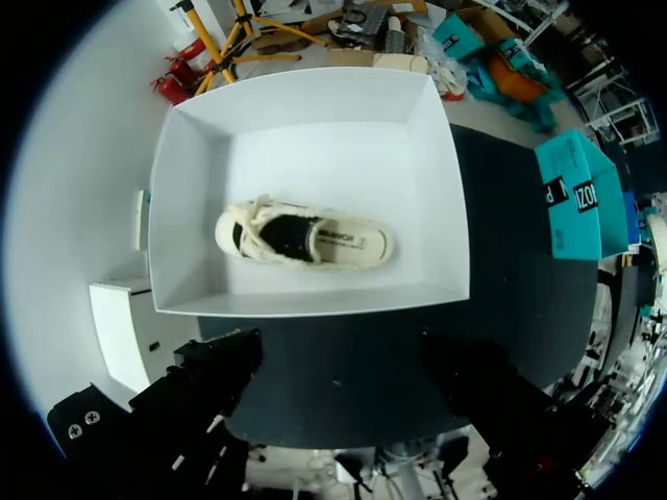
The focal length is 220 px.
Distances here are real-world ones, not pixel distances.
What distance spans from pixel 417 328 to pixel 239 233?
1.048 feet

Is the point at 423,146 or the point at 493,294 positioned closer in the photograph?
the point at 423,146

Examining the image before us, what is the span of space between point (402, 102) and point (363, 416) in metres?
0.561

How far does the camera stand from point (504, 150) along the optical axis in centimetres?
35.0

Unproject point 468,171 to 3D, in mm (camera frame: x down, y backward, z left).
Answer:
(-166, -348, -238)

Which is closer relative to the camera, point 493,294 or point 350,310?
point 350,310

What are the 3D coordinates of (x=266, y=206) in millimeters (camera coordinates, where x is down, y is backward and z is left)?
(-67, -268, 100)

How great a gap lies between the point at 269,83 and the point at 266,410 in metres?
0.559

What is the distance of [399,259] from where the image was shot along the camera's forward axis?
0.344m

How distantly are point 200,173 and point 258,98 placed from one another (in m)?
0.165

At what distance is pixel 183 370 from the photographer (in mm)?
58

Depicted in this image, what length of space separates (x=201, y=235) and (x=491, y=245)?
0.526 metres

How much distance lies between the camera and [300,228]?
0.267m

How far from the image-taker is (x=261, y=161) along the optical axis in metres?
0.336

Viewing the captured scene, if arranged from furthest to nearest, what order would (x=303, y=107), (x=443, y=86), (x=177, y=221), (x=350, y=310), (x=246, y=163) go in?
(x=443, y=86) > (x=246, y=163) > (x=303, y=107) > (x=177, y=221) > (x=350, y=310)

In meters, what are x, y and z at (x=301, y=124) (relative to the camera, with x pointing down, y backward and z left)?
(-0.239, -0.336, 0.074)

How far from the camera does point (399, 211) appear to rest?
344 mm

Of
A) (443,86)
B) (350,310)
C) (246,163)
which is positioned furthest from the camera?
(443,86)

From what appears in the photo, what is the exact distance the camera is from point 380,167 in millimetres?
342

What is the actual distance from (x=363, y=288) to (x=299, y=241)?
133 millimetres

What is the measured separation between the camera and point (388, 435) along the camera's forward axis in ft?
1.157

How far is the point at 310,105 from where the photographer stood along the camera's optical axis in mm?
281
